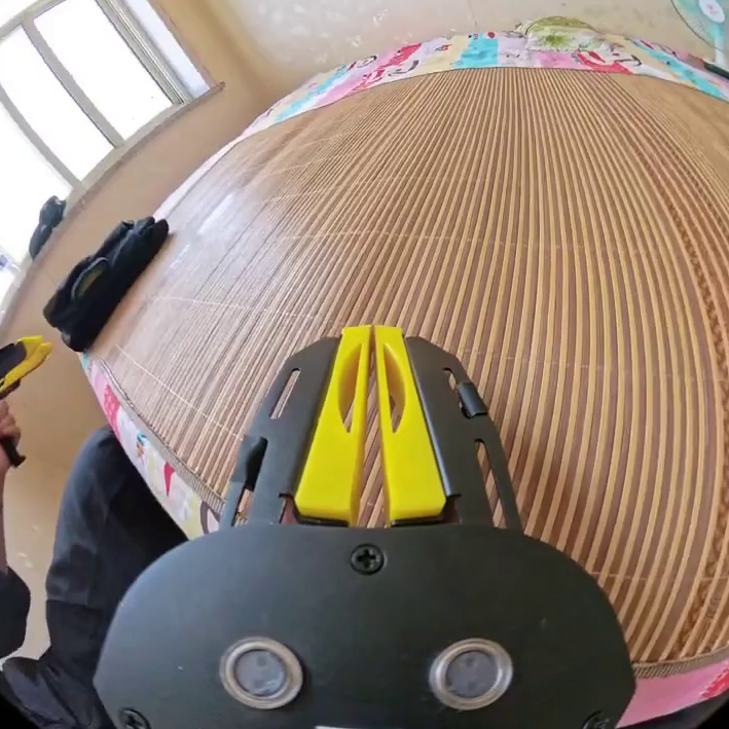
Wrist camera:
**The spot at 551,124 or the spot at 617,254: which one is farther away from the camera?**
The spot at 551,124

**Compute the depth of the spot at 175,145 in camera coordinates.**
43.6 in

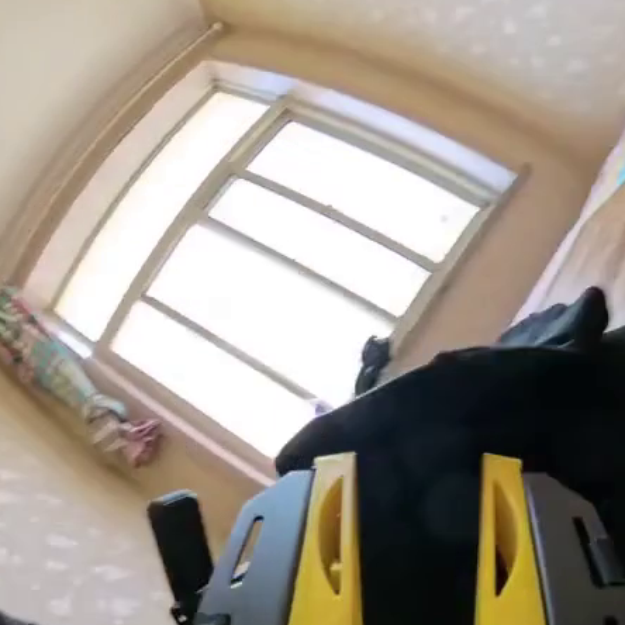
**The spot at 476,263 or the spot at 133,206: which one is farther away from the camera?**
The spot at 133,206

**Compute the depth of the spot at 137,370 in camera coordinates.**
92.5 in

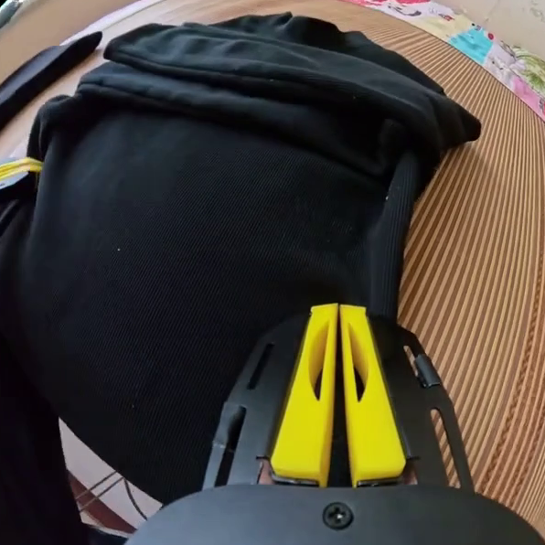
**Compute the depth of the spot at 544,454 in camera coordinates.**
4.6 in

